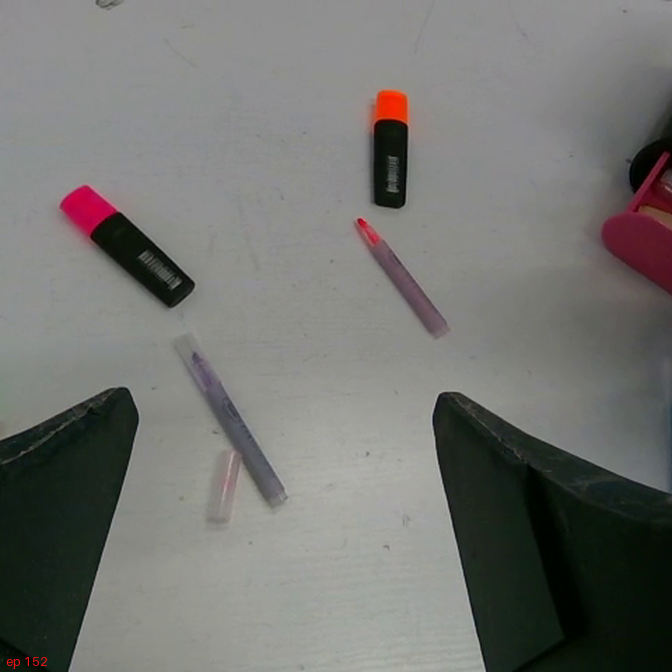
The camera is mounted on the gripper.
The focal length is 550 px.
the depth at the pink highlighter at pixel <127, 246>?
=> 35.9cm.
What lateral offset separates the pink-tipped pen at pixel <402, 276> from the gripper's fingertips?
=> Right: 7.5cm.
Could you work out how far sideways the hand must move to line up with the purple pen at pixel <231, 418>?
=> Left: 3.8cm.
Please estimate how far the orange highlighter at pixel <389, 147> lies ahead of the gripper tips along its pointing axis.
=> 30.3cm.
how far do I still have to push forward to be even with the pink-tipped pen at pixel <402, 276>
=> 20.0cm.
